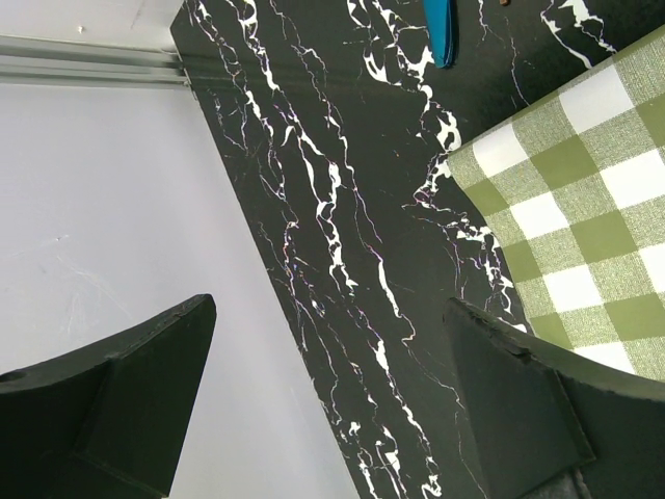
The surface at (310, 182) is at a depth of 0.36 m.
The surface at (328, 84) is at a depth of 0.32 m.
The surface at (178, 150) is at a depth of 0.48 m.
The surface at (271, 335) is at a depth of 0.49 m.
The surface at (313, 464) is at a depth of 0.48 m.
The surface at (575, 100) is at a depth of 0.20 m.
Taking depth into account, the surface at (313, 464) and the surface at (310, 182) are 0.34 m apart.
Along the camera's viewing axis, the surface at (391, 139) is 0.30 m out.
